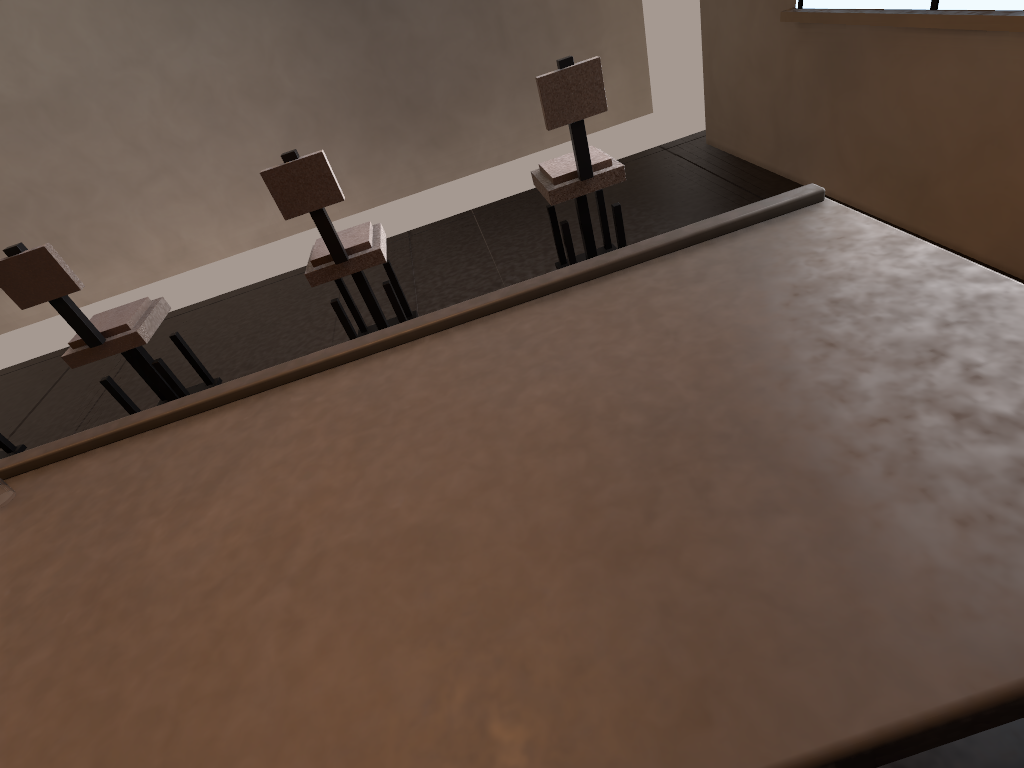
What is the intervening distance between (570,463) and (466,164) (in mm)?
5406

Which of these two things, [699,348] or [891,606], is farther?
[699,348]

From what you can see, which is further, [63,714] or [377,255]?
[377,255]

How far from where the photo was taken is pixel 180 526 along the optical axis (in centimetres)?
109.6

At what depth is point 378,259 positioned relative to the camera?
2.45m

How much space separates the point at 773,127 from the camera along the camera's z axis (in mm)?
3686

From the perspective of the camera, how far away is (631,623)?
706 millimetres

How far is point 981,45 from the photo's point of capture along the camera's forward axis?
7.213ft

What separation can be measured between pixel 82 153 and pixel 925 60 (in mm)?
6420

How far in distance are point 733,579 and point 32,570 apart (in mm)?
1339

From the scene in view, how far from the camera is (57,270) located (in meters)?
2.19

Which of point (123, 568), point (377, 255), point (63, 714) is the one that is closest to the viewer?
point (63, 714)

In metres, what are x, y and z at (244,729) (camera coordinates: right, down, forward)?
(-0.361, 0.466, 0.733)

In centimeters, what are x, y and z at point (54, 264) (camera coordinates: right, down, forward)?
(-182.8, -47.7, 217.1)

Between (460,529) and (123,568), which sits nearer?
(460,529)

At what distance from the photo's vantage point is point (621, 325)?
1.24m

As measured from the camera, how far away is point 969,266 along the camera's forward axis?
3.529 feet

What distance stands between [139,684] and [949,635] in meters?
1.09

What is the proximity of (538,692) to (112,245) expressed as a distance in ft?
21.61

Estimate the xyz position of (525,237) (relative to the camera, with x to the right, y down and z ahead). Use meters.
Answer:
(0.102, -1.111, 4.121)

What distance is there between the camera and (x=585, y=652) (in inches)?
27.27

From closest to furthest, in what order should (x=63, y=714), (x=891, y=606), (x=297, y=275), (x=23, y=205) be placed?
(x=891, y=606) → (x=63, y=714) → (x=297, y=275) → (x=23, y=205)

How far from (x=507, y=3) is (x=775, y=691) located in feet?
19.21
